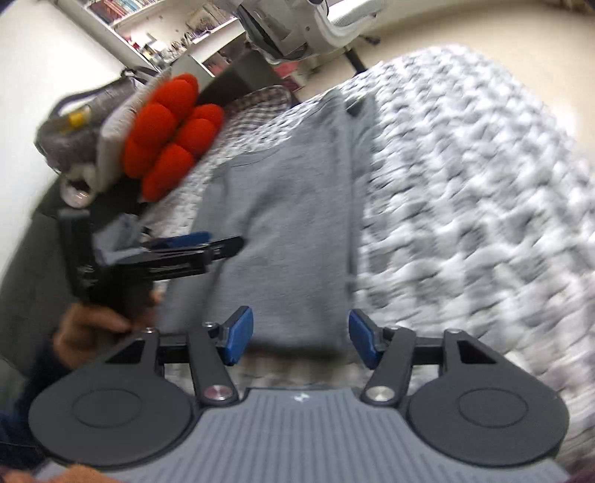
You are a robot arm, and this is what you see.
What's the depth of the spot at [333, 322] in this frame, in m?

Around 0.178 m.

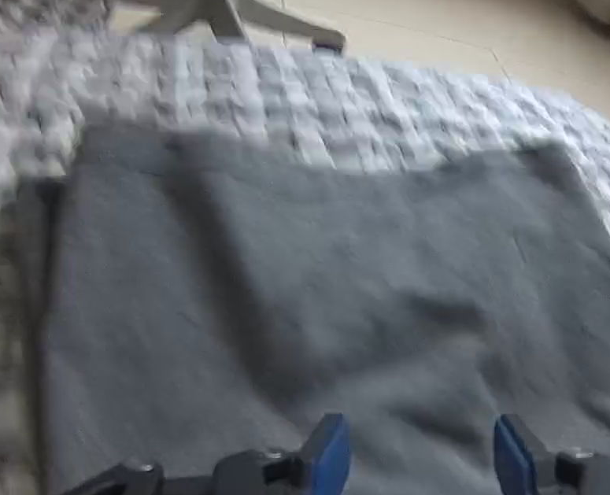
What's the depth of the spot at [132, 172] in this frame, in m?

Around 0.246 m.

